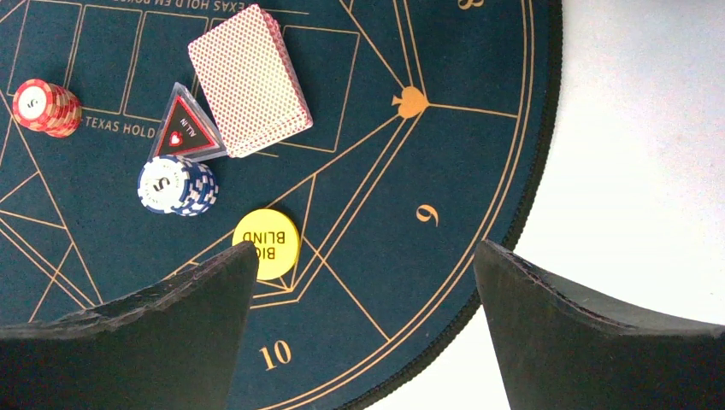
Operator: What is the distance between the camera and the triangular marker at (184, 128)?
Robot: 27.7 centimeters
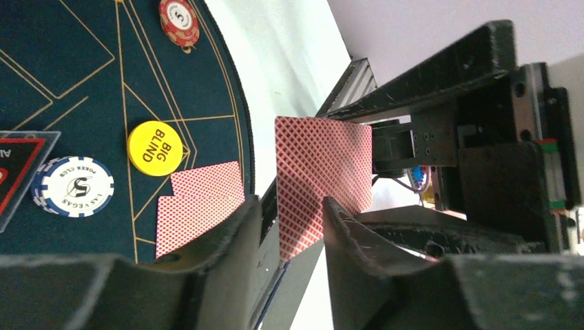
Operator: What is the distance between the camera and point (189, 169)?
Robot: 29.8 centimeters
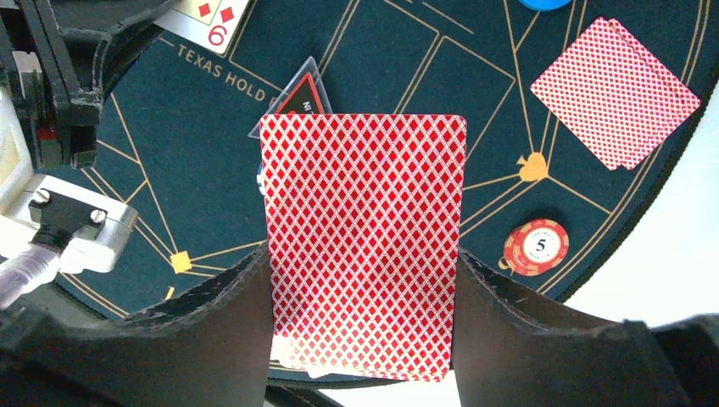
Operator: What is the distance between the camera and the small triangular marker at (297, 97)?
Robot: 25.6 centimeters
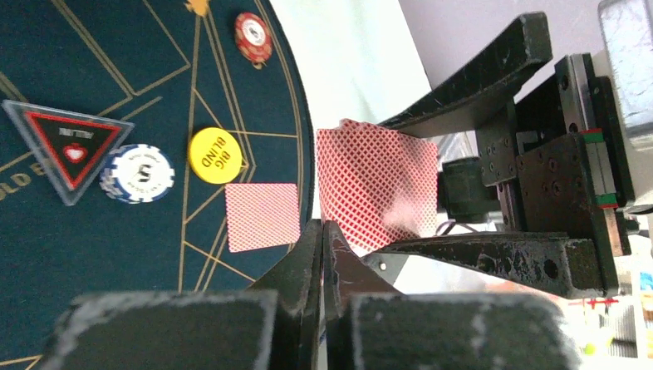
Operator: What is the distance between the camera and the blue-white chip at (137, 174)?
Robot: 24.2 centimeters
